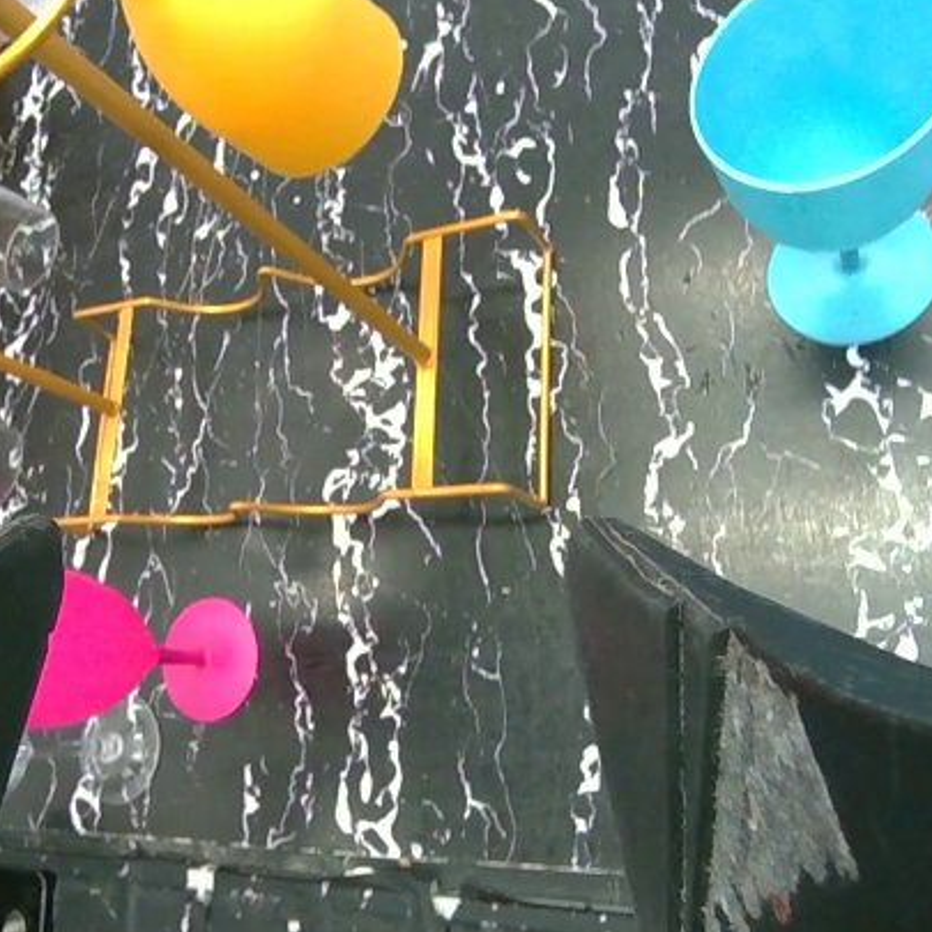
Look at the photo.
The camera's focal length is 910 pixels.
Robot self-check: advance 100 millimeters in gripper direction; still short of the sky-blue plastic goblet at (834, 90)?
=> yes
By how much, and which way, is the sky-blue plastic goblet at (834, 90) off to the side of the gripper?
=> right: 195 millimeters
